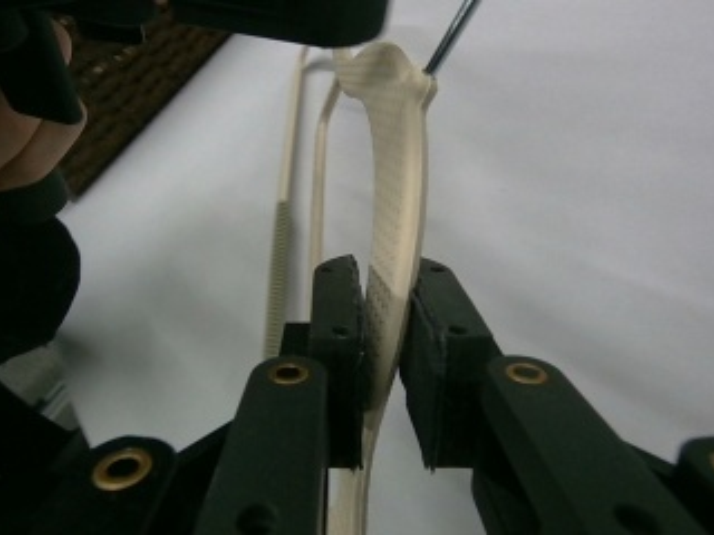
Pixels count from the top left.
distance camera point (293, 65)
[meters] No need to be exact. approximately 0.33 meters
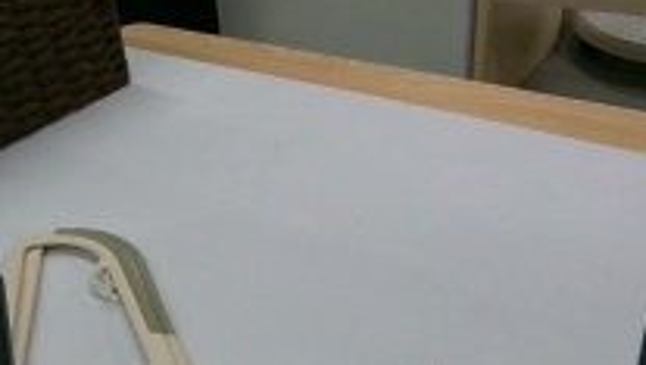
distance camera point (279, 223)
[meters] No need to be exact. approximately 0.40 meters
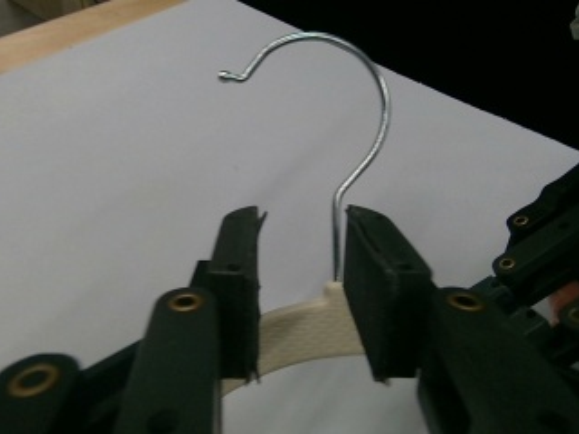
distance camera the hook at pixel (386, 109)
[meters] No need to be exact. approximately 0.34 meters
